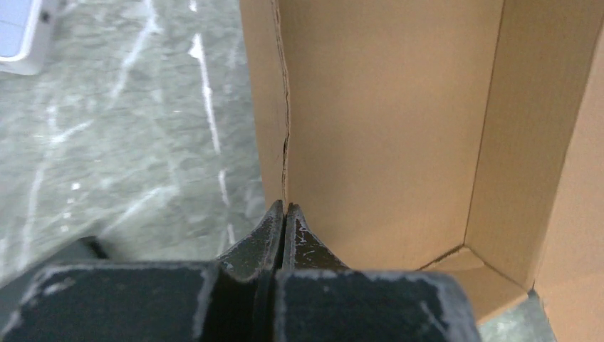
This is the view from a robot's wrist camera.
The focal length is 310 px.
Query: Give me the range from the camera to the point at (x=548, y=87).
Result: 201 millimeters
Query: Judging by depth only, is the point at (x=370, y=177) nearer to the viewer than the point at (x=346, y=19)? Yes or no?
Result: No
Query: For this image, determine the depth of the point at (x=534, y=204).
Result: 212 millimeters
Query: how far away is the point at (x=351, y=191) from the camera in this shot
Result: 209 millimeters
